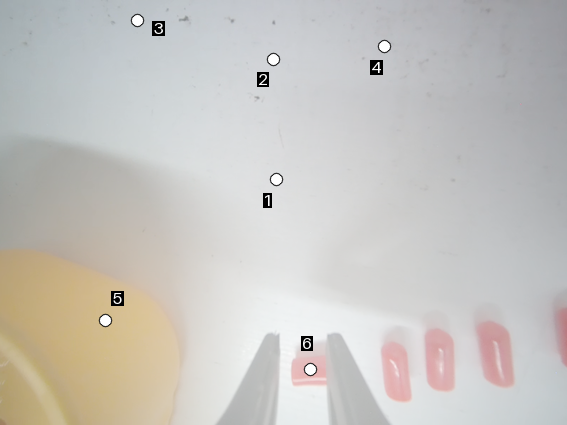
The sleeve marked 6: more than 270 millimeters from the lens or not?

No.

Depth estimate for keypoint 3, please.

Depth: 135 millimeters.

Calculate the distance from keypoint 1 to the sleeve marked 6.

They're about 92 millimeters apart.

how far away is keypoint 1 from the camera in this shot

122 millimeters from the camera.

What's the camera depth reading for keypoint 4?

Close to 108 millimeters.

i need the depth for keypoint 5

Roughly 100 millimeters from the viewpoint.

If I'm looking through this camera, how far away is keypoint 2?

Its depth is about 120 millimeters.

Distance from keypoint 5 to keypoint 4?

My estimate is 163 millimeters.

